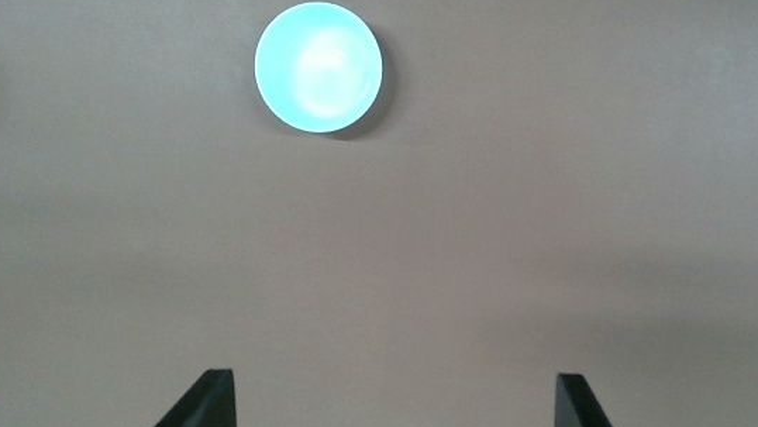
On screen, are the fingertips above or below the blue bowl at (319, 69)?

below

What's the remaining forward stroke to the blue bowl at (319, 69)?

40.1 cm

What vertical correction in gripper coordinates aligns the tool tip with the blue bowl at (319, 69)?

up: 13.2 cm

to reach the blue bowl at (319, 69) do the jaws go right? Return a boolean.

false

